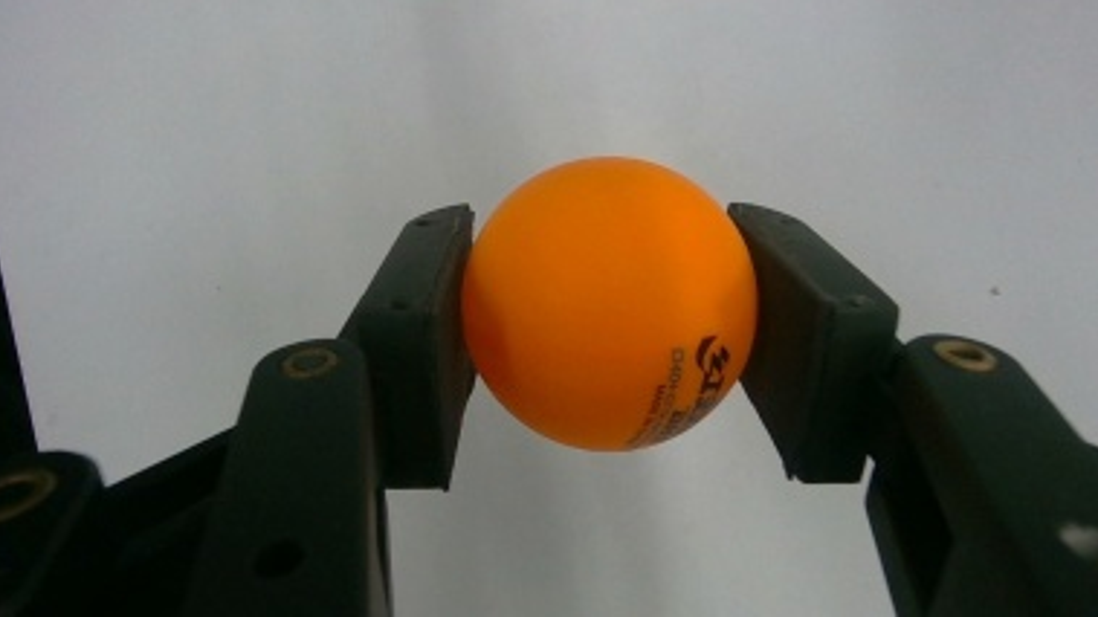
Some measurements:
Question: Could a parallel gripper set to 7 centimetres close around the orange ball seen at (609, 282)?
Answer: yes

